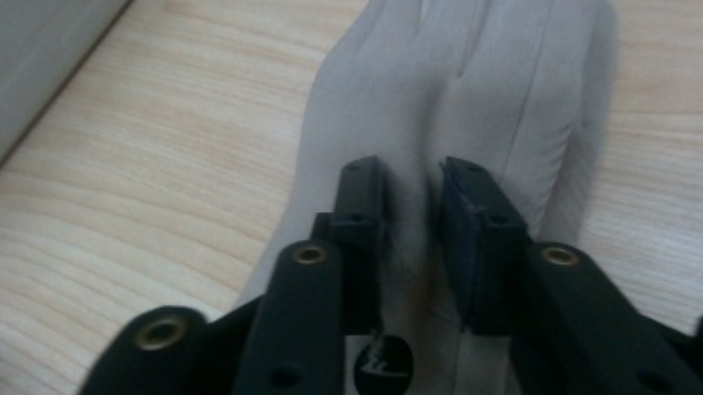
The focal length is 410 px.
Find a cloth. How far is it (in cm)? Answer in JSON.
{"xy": [465, 75], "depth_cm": 10.8}
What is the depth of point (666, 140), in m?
0.130
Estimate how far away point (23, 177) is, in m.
0.180
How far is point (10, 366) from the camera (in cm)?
14.2
